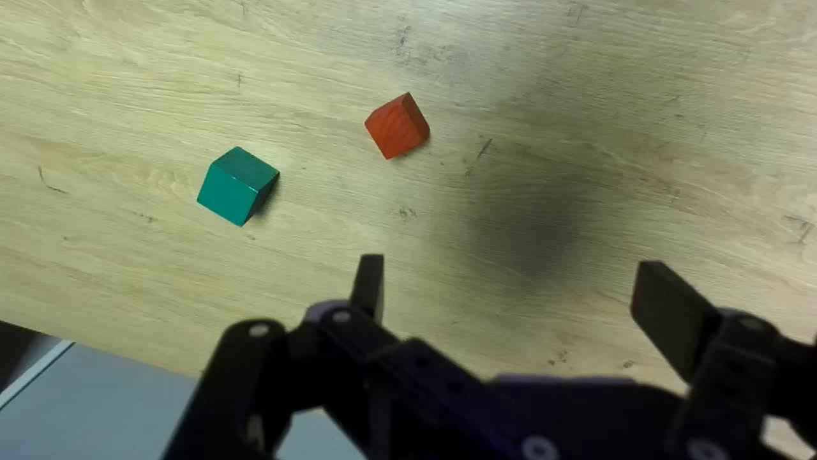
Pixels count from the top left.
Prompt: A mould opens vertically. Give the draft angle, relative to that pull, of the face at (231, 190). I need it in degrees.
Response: 88 deg

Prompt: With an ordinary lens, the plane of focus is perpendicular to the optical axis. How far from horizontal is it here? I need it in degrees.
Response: 31 deg

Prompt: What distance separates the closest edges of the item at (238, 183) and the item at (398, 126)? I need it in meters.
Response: 0.12 meters

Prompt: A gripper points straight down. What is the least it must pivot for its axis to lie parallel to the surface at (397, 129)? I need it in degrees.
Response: 83 deg

